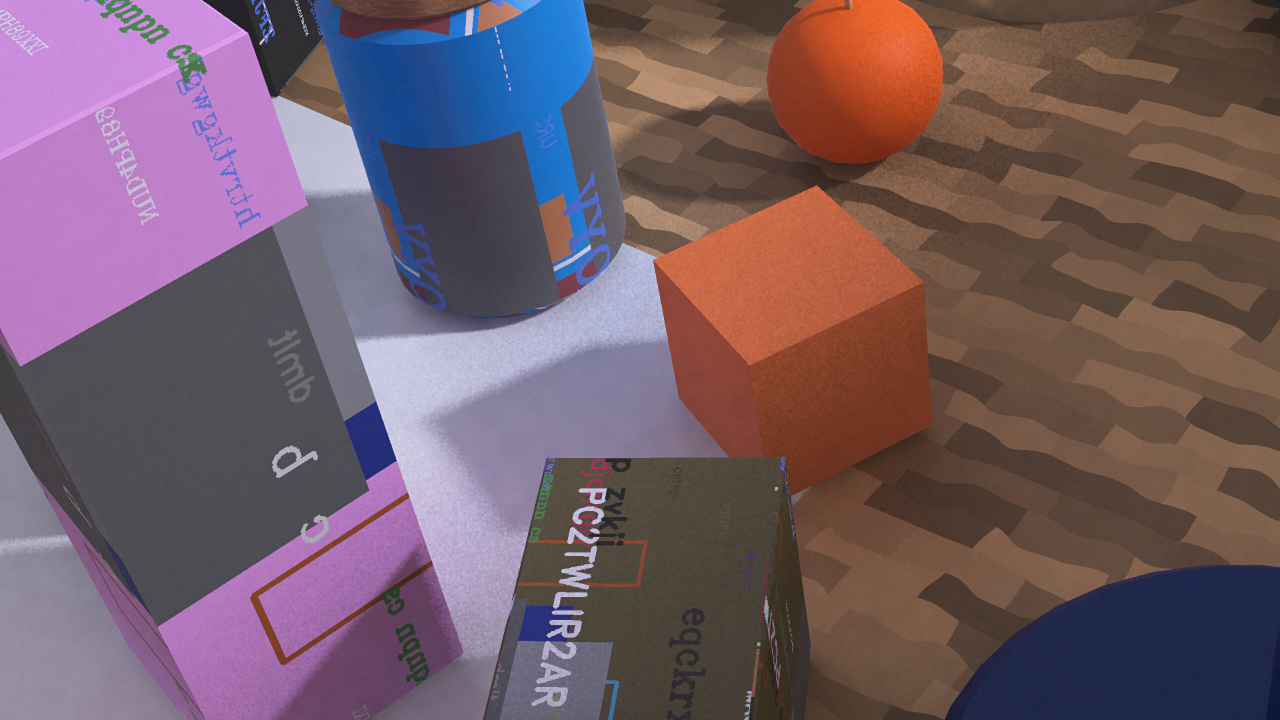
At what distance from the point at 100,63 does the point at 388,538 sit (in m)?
0.15

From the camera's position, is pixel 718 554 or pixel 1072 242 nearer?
pixel 718 554

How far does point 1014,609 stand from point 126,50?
0.26 metres

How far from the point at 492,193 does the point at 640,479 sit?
0.15m

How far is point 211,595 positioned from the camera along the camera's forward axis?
41.4 cm

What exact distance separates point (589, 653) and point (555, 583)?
2.2 centimetres

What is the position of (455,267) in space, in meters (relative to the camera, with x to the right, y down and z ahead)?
(-0.059, -0.029, 0.566)

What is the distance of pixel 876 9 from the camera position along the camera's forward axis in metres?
0.59

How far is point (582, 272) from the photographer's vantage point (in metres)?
0.58

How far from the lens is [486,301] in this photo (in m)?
0.57

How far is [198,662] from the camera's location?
422 mm

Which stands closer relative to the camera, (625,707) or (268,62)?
(625,707)

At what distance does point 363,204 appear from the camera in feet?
2.11

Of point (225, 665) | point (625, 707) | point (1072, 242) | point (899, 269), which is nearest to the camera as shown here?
point (625, 707)

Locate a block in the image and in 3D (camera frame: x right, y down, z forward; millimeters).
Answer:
[798, 338], at (42, -6, 474)

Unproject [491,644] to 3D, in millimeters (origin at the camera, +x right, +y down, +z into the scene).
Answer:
(-40, 78, 484)

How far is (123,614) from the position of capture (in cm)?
46.2

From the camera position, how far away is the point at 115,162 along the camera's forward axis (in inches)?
13.60
